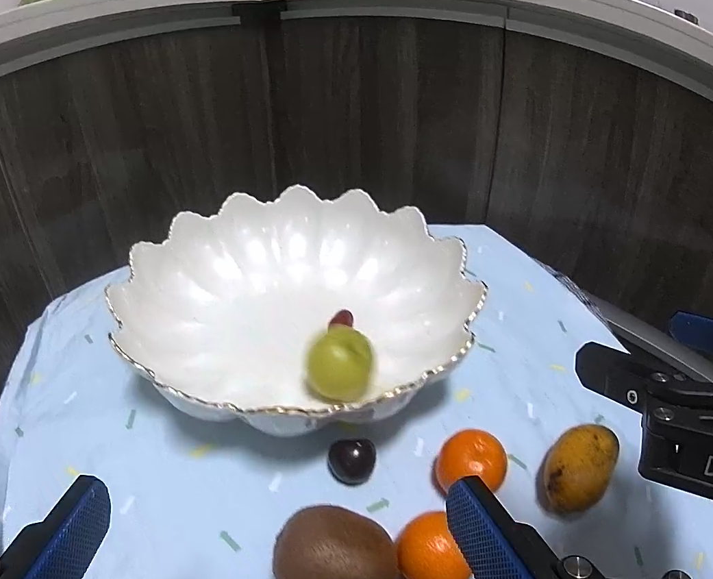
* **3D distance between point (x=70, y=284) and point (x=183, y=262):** 237 millimetres
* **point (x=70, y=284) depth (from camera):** 461 millimetres
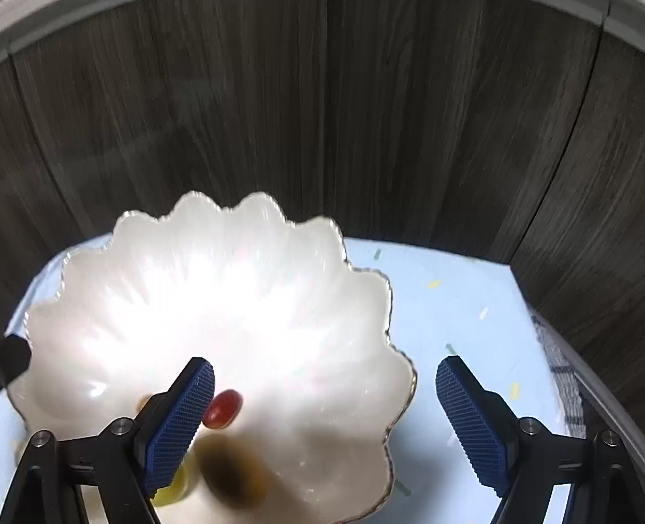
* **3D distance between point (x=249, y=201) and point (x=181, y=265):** 82 millimetres
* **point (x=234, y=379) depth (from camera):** 219 millimetres
